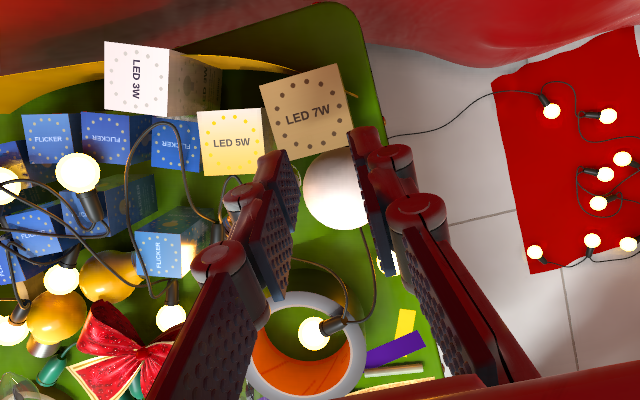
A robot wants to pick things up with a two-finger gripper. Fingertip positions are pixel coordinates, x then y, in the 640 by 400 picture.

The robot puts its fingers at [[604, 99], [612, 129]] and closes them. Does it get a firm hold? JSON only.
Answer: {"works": true}

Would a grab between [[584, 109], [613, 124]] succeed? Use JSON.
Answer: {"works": false, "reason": "slips"}

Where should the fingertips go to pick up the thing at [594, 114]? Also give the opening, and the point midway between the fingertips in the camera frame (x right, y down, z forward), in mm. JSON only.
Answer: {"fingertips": [[592, 102], [605, 132]], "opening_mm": 57, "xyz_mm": [471, -140, 700]}

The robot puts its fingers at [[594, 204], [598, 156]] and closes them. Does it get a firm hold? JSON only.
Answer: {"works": false, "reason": "blocked"}

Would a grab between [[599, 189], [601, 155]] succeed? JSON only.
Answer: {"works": true}

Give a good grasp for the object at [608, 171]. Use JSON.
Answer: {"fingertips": [[594, 161], [600, 184]]}

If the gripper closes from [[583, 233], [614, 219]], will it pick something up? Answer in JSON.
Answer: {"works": false, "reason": "slips"}

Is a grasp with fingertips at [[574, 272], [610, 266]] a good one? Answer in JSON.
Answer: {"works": false, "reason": "misses"}

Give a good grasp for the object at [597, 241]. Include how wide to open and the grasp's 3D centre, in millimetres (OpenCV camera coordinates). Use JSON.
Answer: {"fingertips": [[573, 233], [604, 252]], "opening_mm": 68, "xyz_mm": [486, 78, 750]}

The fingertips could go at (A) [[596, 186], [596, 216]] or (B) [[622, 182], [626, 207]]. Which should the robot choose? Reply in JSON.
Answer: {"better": "A", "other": "slips"}

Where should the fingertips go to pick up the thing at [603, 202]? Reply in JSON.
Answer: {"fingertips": [[593, 190], [608, 207]]}

